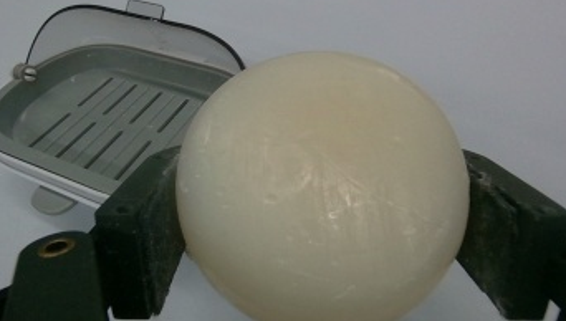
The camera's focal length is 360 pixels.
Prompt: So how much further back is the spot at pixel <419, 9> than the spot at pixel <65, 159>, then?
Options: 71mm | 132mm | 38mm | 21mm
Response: 71mm

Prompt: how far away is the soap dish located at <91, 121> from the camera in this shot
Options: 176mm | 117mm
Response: 176mm

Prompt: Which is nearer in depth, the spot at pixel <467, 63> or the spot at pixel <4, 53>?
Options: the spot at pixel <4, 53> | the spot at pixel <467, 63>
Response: the spot at pixel <467, 63>

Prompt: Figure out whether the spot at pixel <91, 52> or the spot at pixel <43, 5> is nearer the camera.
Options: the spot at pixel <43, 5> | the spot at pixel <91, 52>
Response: the spot at pixel <91, 52>

